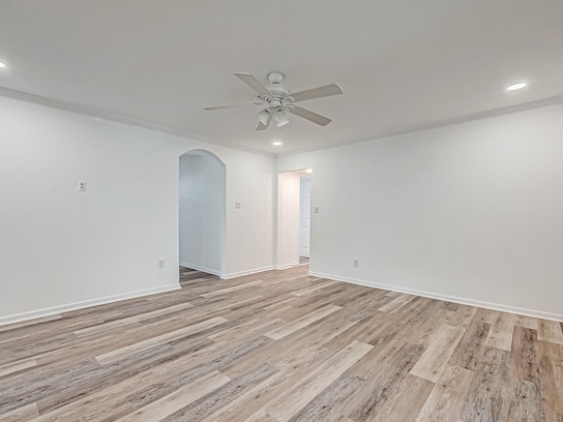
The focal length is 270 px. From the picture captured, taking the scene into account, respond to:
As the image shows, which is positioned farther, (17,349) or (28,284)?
(28,284)

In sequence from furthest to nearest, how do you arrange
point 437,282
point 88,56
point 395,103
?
1. point 437,282
2. point 395,103
3. point 88,56

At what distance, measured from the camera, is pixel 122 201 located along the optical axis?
3620 millimetres

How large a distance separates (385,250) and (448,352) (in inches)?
82.2

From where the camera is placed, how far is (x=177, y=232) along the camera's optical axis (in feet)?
14.0

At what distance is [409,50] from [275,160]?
12.8 ft

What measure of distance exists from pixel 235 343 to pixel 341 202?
3.19m

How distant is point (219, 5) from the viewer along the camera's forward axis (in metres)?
1.66

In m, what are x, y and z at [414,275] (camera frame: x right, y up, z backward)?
(1.98, -0.97, -4.17)

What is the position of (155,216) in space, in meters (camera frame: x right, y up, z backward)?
(-1.91, -0.09, -4.00)

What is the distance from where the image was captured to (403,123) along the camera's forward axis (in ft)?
12.9

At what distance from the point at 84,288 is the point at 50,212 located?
3.33 feet

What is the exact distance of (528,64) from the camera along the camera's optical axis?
244 cm

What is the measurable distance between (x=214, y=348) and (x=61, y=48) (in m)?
2.78

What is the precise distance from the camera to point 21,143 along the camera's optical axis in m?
2.85

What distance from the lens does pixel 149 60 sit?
7.32ft

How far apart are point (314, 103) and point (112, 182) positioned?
2807 mm

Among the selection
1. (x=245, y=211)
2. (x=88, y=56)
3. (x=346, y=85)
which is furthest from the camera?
(x=245, y=211)

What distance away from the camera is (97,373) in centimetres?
198

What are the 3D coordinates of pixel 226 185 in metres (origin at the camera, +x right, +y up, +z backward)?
(-1.04, 0.47, -4.97)

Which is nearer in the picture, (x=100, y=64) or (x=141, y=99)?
(x=100, y=64)

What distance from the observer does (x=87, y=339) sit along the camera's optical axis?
2494 millimetres

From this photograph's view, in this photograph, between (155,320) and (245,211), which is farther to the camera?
(245,211)
